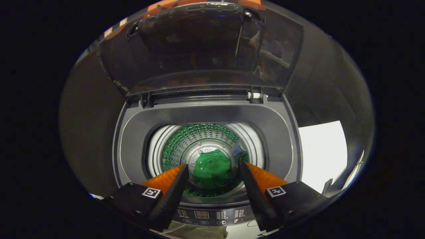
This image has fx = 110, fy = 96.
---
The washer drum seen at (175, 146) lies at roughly 9.4in from the camera.
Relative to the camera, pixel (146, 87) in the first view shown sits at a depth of 6.9in.
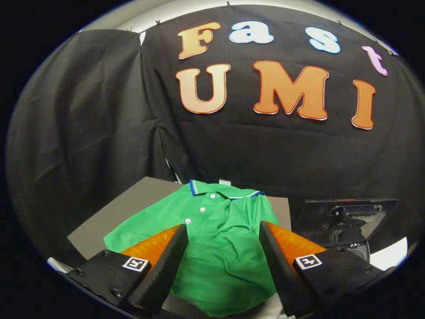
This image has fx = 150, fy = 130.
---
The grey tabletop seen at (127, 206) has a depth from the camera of 10.8in.
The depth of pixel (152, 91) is 33.6in.
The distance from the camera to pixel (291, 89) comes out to 23.9in.
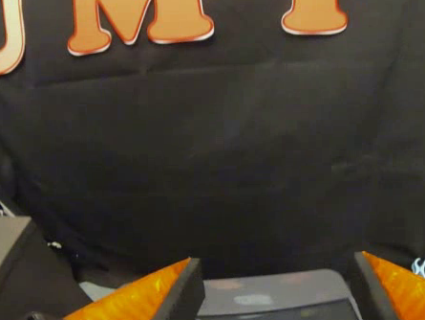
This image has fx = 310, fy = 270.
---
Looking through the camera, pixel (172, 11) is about 25.9in away.
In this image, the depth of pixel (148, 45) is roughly 27.9in.
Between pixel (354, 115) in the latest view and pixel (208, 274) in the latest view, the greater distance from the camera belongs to pixel (208, 274) in the latest view.
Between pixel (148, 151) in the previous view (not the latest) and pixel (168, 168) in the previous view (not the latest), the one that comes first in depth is pixel (148, 151) in the previous view (not the latest).
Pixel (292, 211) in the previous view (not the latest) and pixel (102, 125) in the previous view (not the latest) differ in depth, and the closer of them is pixel (102, 125) in the previous view (not the latest).
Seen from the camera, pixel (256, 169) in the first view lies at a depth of 4.8in.
